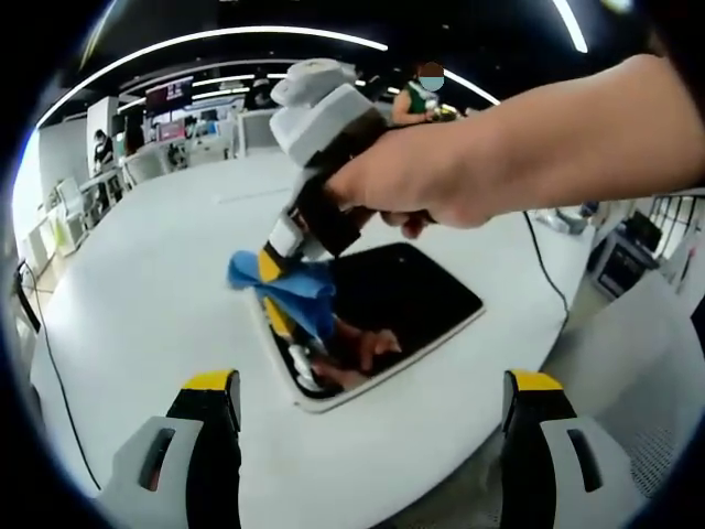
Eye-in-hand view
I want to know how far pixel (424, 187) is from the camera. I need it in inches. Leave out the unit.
4.4
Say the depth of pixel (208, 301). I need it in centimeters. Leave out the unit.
21.6
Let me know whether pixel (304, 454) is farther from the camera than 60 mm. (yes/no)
Yes.
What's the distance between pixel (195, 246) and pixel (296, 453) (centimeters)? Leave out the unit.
32.5
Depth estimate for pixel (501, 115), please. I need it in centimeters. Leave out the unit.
7.8
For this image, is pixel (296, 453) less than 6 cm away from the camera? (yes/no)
No.
